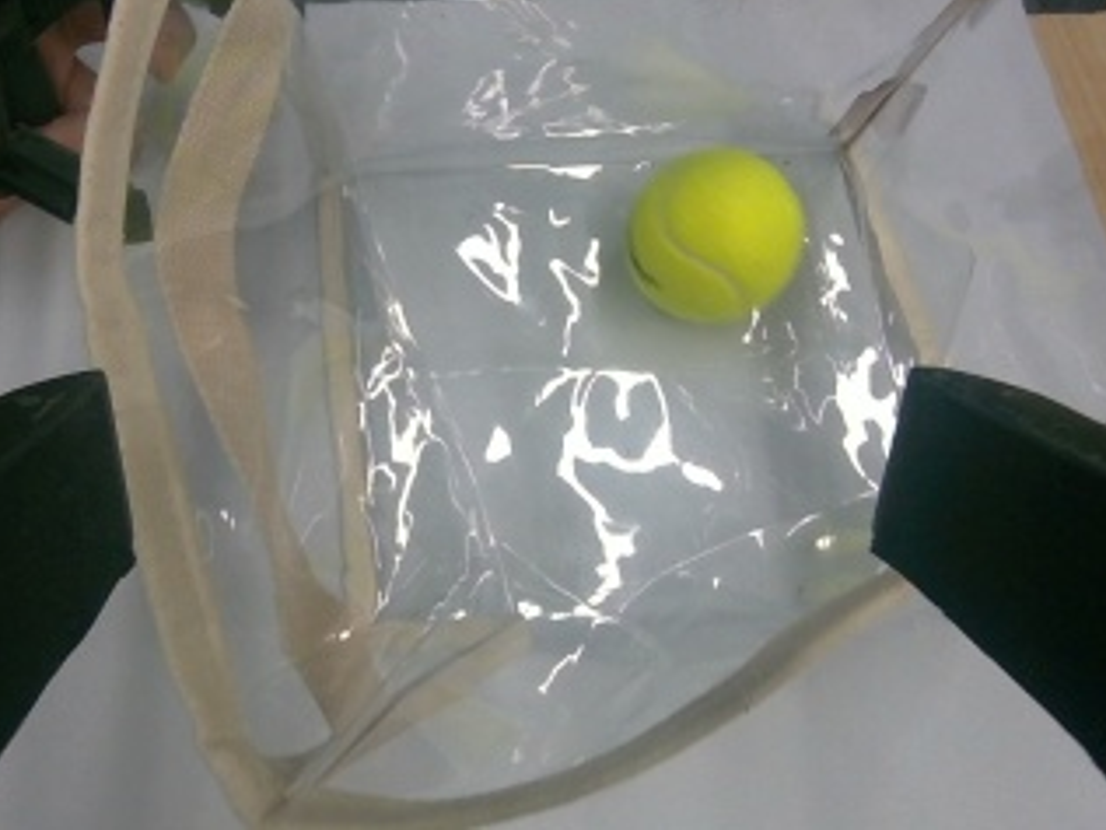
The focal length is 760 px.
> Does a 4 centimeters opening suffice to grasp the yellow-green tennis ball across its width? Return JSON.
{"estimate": false}
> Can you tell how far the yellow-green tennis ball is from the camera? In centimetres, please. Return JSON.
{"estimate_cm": 26.9}
